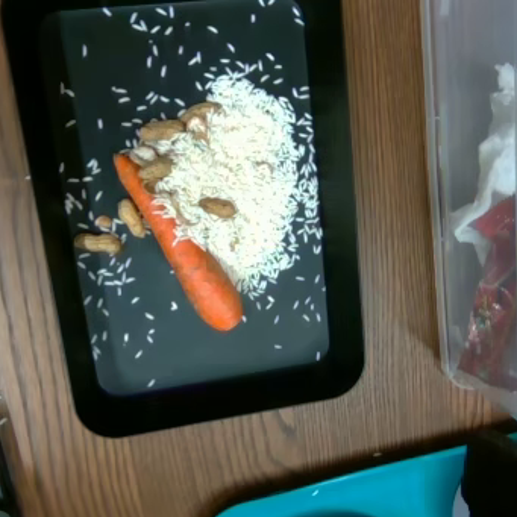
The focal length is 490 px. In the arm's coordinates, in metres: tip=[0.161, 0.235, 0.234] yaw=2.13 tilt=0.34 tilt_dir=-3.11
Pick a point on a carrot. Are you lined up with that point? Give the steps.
Carrot: pixel (205, 281)
Where the gripper would land: (166, 267)
Error right in the image ≈ 0.023 m
Error up in the image ≈ -0.006 m
Image right, in the arm's axes = (cos(yaw), sin(yaw)) = (cos(2.13), sin(2.13)) = (-0.531, 0.848)
Image up, in the arm's axes = (-sin(yaw), cos(yaw)) = (-0.848, -0.531)
Move = error right × image right + error up × image up = 0.023 × (-0.531, 0.848) + (-0.006) × (-0.848, -0.531) = (-0.007, 0.023) m
New position = tip + move = (0.161, 0.235) + (-0.007, 0.023) = (0.154, 0.258) m
Length of the move = √((-0.007)² + 0.023²) = 0.024 m
Lined up (within 0.02 m)? 0.024 ≥ 0.02, so no
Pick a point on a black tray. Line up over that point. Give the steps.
Black tray: pixel (208, 376)
Where the gripper would land: (166, 267)
Error right in the image ≈ 0.029 m
Error up in the image ≈ -0.080 m
Image right, in the arm's axes = (cos(yaw), sin(yaw)) = (cos(2.13), sin(2.13)) = (-0.531, 0.848)
Image up, in the arm's axes = (-sin(yaw), cos(yaw)) = (-0.848, -0.531)
Move = error right × image right + error up × image up = 0.029 × (-0.531, 0.848) + (-0.080) × (-0.848, -0.531) = (0.052, 0.067) m
New position = tip + move = (0.161, 0.235) + (0.052, 0.067) = (0.213, 0.302) m
Length of the move = √(0.052² + 0.067²) = 0.085 m
Already lined up (within 0.02 m)? 0.085 ≥ 0.02, so no
